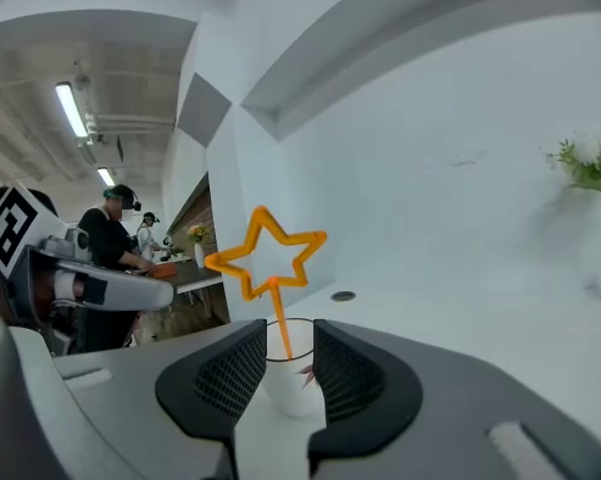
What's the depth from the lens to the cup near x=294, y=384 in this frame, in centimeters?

16.4 centimeters

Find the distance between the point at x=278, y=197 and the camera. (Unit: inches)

27.2 inches

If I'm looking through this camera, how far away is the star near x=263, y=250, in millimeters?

633 millimeters

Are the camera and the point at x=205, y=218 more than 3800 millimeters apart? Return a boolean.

false

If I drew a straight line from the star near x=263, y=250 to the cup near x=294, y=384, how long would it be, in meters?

0.498 meters

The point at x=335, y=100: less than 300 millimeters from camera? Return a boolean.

false

